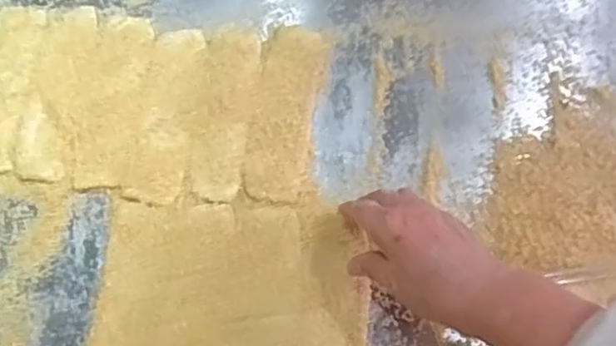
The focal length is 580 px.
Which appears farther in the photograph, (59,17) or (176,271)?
(59,17)

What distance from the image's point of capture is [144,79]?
0.571 metres

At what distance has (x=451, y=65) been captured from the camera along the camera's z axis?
588mm

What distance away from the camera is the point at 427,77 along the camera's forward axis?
0.583m

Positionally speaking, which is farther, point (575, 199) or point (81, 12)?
point (81, 12)

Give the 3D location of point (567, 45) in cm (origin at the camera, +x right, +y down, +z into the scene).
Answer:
(26.7, -13.2, 59.8)

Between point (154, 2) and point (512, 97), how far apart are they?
0.384 m

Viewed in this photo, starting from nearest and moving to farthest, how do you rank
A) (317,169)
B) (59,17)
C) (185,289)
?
(185,289)
(317,169)
(59,17)

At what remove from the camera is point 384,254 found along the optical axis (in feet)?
1.332

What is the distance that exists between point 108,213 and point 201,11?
23.8 cm

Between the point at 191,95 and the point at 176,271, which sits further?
the point at 191,95

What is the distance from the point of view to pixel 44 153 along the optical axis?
0.543 metres

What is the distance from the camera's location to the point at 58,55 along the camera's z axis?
584 millimetres

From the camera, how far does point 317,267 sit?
499 mm

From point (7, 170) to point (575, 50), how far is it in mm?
572

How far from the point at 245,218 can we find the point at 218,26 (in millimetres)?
214

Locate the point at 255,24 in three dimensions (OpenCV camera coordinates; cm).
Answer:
(-5.5, -15.4, 60.1)

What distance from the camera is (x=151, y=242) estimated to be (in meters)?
0.511

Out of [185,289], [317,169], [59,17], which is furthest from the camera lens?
[59,17]

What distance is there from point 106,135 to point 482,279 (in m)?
0.369

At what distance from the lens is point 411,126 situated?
563mm

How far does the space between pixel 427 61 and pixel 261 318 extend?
11.94 inches

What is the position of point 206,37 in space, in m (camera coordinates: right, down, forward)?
(-0.104, -0.138, 0.592)
